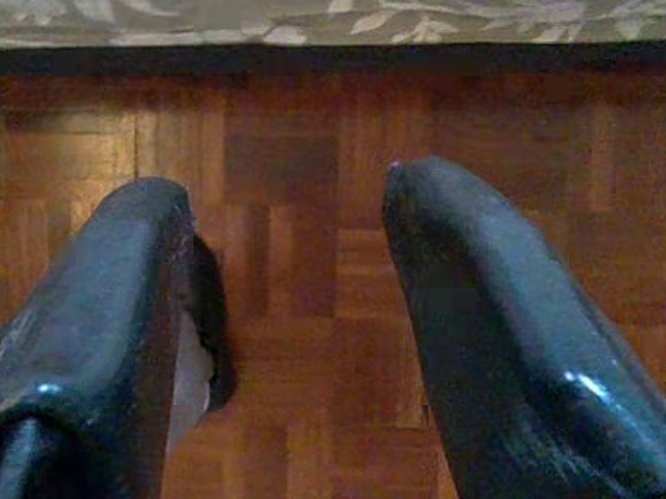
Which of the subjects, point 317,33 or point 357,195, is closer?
point 317,33

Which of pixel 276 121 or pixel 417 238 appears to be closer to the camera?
pixel 417 238

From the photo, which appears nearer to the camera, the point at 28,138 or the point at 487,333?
the point at 487,333

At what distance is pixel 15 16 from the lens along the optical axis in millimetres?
411

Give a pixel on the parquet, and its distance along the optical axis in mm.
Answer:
(289,125), 666 mm

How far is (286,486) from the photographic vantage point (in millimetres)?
728

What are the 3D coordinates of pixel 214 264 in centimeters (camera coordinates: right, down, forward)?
(-13.8, 1.8, 68.0)

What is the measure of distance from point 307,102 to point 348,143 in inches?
2.57

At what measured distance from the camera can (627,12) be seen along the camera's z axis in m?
0.46

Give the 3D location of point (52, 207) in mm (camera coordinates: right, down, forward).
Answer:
(-327, -48, 663)

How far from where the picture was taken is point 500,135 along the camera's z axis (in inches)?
26.99

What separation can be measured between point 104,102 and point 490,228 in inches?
26.13

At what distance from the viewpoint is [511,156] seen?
0.69m

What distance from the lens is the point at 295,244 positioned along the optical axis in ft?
2.25

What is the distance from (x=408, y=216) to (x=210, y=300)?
1.972 ft

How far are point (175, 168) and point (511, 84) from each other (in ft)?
1.28

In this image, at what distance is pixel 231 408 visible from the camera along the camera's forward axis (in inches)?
27.88

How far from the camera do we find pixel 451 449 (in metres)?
0.08
